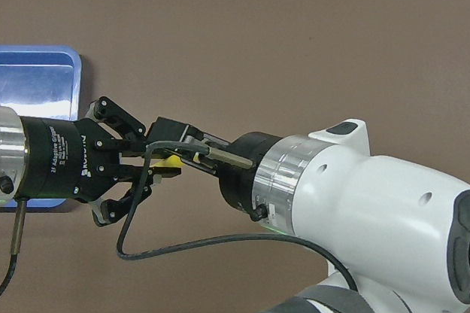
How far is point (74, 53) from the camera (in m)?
0.870
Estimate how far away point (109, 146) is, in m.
0.520
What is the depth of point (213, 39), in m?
0.903
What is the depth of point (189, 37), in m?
0.903
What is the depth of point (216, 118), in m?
0.887
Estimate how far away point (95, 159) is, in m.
0.513
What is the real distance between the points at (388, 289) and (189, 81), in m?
0.621
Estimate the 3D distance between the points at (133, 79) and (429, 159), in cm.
53.0
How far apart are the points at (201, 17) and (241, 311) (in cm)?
50.7
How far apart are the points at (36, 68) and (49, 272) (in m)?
0.345
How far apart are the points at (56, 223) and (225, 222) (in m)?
0.279
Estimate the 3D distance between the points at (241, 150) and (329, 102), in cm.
45.3
